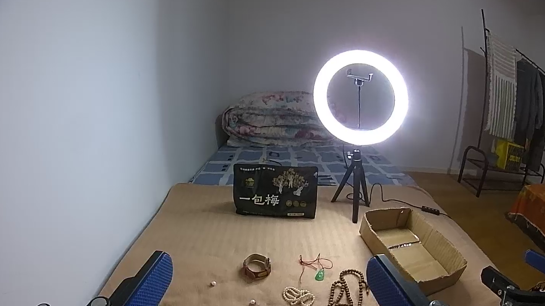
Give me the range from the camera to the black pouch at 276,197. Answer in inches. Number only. 25.7
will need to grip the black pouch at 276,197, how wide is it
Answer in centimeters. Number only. 14.5
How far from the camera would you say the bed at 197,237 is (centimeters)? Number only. 56.8
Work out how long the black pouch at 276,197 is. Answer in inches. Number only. 9.2
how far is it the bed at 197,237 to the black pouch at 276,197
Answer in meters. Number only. 0.238
